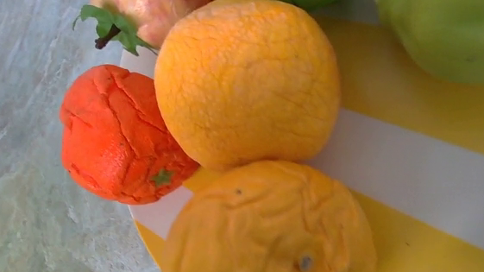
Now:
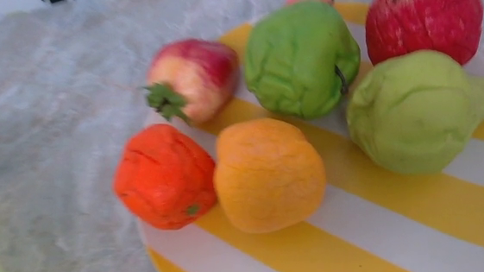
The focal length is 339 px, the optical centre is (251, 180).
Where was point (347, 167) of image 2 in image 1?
[387, 81]
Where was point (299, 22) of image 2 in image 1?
out of view
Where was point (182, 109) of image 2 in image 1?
[137, 34]
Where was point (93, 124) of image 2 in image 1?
[83, 72]
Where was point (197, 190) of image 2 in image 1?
[152, 154]
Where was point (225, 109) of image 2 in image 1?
hidden
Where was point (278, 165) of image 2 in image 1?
[227, 110]
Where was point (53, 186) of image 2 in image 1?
[59, 151]
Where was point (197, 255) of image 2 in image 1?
hidden
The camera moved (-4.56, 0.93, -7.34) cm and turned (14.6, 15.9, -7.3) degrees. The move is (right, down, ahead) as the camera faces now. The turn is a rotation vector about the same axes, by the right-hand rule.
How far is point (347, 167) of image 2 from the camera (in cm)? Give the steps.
Match in image 1: (387, 81)
Lens distortion: small
With the camera's turn undone = (387, 81) rotated by (-14.6, -15.9, 7.3) degrees = (288, 184)
Shift in x = 288 - 347 = -59 px
Pixels from centre = 288 - 251 = 37 px
Depth = (focal length * move right - pixels from centre * move ahead) / shift = (339 * (-4.56) - 37 * (-7.34)) / (-59) = (-1545.84 - (-271.58)) / (-59) = -1274.26 / (-59) = 21.6 cm
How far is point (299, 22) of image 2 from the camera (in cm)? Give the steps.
Match in image 1: out of view, so can't triangulate
Depth ≈ 18.5 cm
